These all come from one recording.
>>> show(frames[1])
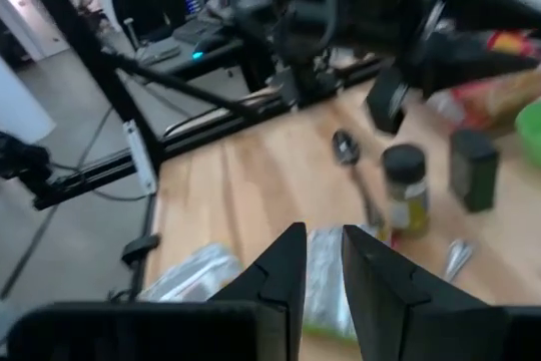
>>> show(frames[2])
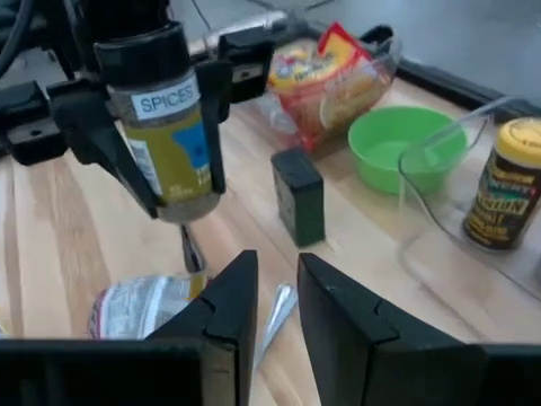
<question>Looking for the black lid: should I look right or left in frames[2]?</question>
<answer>left</answer>
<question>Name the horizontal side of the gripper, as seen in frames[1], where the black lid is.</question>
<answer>right</answer>
